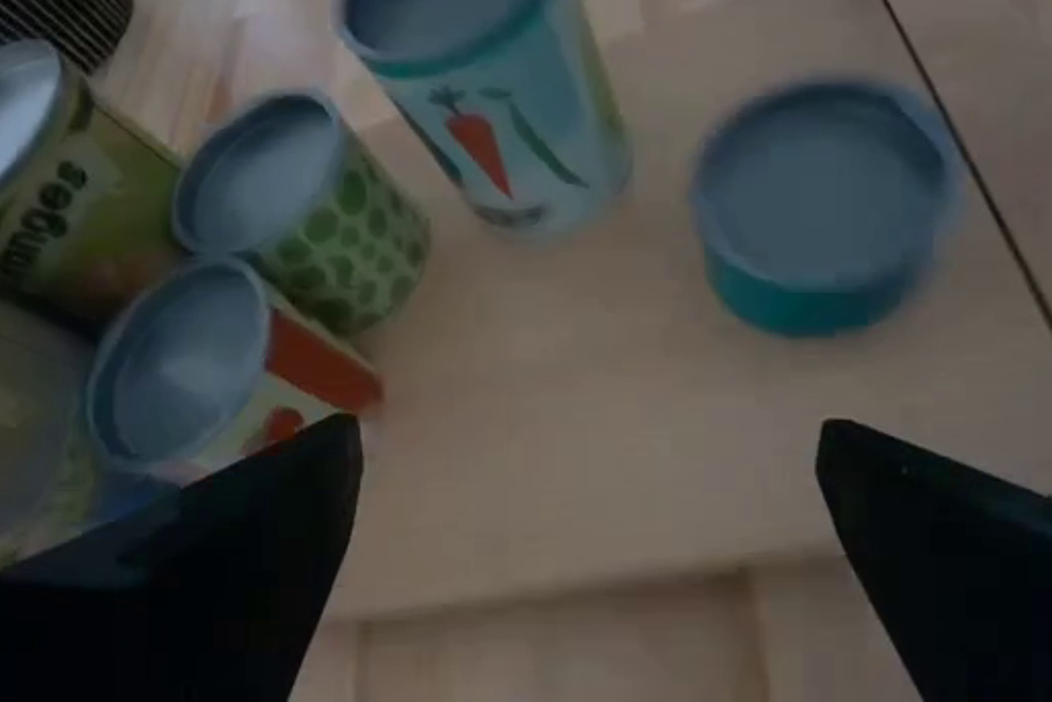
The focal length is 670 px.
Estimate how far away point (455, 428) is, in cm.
21.4
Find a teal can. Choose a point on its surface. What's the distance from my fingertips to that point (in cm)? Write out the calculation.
Where the fingertips would meet: at (606, 456), depth: about 11.0 cm
Teal can: at (827, 199), depth: about 17.6 cm
Ahead = object depth - fingertip depth = 17.6 - 11.0 = 6.6 cm
Right of the fingertips: about 6.5 cm
Down from the fingertips: about -5.7 cm
Total distance = sqrt(ahead^2 + right^2 + down^2) = sqrt(6.6^2 + 6.5^2 + (-5.7)^2) = 10.9 cm
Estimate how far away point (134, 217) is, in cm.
20.6
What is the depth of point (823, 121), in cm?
18.5
